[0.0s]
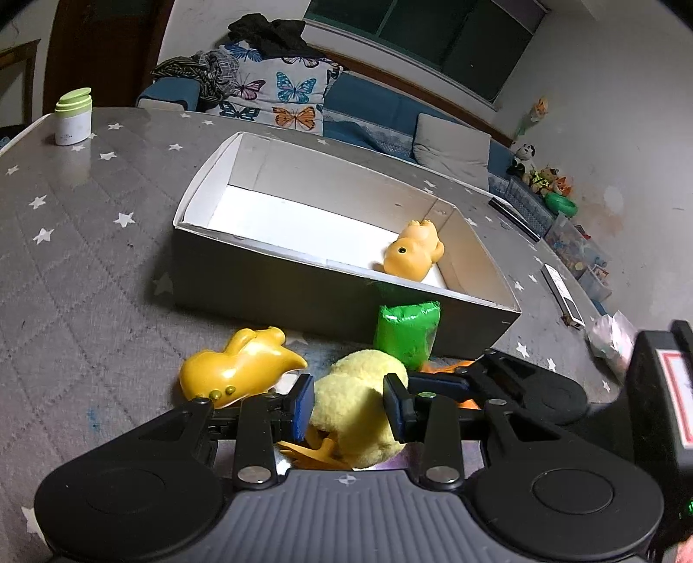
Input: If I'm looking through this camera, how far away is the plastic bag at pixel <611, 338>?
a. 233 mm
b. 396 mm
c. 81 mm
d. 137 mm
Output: b
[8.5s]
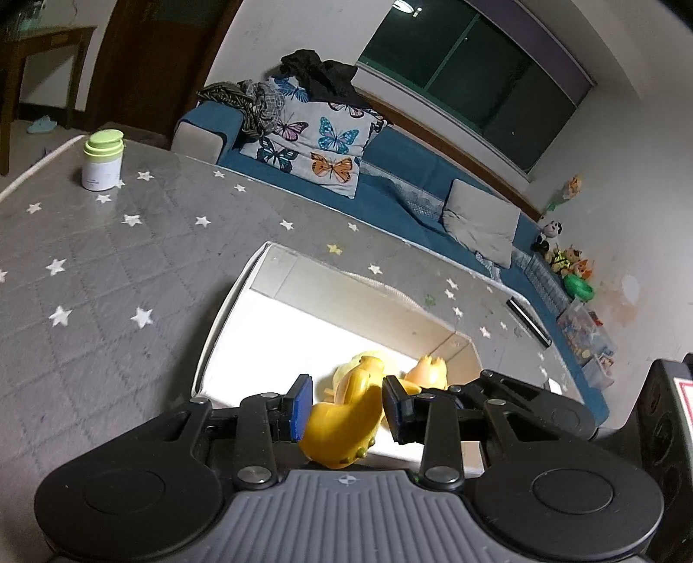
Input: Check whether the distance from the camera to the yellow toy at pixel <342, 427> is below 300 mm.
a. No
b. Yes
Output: b
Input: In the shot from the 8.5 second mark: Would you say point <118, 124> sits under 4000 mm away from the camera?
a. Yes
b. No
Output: a
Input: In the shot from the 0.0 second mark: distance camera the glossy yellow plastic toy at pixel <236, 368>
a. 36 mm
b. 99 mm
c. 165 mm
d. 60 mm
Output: c
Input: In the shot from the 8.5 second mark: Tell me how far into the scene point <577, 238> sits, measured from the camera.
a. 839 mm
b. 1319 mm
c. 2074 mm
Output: c
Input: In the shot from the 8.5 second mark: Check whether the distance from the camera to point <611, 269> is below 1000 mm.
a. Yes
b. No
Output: b
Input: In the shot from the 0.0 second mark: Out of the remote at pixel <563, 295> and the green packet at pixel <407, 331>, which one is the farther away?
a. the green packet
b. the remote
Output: b
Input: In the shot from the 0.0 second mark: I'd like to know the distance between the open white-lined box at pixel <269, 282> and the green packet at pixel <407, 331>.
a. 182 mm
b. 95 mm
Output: b
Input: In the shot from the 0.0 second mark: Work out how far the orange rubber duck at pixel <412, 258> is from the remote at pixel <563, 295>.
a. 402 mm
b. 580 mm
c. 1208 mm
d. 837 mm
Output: a
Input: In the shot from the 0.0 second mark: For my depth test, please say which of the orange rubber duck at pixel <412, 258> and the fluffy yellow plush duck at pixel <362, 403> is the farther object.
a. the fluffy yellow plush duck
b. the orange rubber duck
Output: b
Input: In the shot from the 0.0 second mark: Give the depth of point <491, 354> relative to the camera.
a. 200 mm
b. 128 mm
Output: a
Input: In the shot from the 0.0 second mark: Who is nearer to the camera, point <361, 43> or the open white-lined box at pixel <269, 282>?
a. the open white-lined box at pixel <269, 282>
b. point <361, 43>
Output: a
